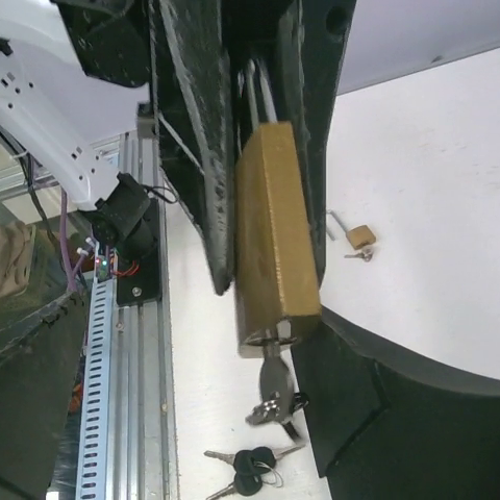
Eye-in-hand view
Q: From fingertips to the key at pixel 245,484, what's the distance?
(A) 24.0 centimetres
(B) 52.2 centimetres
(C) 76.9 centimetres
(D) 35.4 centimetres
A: D
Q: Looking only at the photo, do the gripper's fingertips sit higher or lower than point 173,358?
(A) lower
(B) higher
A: B
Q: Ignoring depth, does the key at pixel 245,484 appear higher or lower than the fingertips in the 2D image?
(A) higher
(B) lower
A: B
